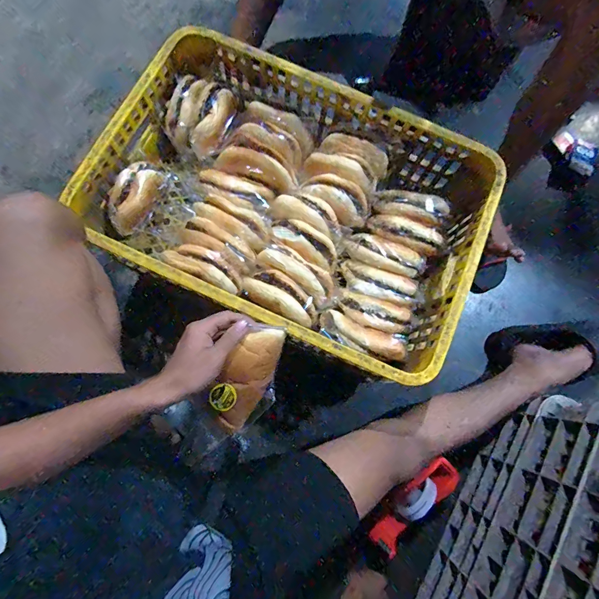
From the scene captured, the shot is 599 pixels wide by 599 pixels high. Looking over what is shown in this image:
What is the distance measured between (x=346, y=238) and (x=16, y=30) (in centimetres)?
114.8

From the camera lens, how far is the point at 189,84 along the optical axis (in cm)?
66.4

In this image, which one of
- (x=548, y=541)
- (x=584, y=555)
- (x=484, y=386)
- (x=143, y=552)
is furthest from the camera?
(x=484, y=386)

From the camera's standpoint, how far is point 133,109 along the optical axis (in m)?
0.597

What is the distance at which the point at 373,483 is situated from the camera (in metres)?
0.569

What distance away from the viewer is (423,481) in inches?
26.09

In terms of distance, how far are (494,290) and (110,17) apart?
1.409m

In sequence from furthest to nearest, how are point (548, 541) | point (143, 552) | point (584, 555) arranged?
point (548, 541)
point (584, 555)
point (143, 552)

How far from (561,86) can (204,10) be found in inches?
42.62

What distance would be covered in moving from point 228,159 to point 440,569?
891 mm

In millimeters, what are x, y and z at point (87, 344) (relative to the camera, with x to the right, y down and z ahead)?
(-279, 60, 461)

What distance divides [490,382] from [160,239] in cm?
72.8

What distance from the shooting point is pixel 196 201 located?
65.9 cm

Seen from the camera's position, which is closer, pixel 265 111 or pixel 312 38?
pixel 265 111

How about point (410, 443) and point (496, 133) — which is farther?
point (496, 133)

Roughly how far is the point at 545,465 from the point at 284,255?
1.873ft

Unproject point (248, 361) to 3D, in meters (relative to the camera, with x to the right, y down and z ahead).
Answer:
(-0.057, 0.070, 0.395)

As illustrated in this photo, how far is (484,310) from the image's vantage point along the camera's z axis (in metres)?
0.856

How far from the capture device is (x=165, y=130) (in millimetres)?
666

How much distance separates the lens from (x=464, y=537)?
2.198 ft

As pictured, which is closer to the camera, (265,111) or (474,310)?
(265,111)

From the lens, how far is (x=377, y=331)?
583 millimetres

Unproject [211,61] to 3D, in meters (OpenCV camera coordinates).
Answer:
(-0.165, -0.449, 0.659)
